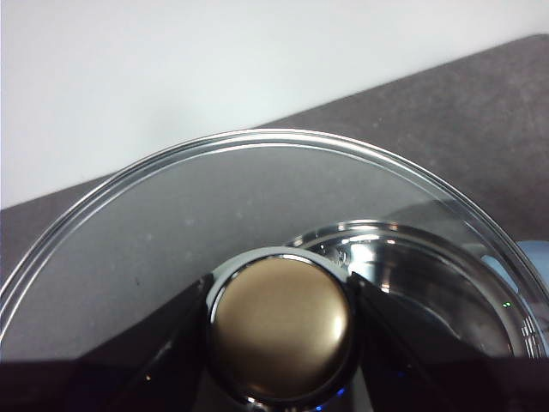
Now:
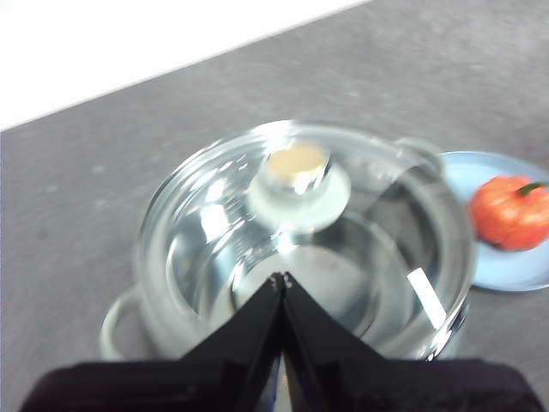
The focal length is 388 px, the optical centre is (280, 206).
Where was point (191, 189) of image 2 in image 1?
hidden
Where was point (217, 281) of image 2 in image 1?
hidden
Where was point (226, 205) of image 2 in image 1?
hidden
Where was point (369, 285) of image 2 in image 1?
hidden
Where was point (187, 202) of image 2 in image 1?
hidden
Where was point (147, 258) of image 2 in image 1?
hidden
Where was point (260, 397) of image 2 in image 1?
on the gripper
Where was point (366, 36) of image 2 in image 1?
[449, 100]
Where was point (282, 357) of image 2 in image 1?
on the gripper
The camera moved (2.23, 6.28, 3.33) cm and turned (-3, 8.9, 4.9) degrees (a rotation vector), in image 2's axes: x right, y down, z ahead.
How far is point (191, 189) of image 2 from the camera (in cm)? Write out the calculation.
Same point in image 1: hidden, so can't triangulate
Estimated depth ≈ 33.6 cm
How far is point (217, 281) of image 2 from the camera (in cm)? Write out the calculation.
Same point in image 1: hidden, so can't triangulate
Estimated depth ≈ 37.3 cm
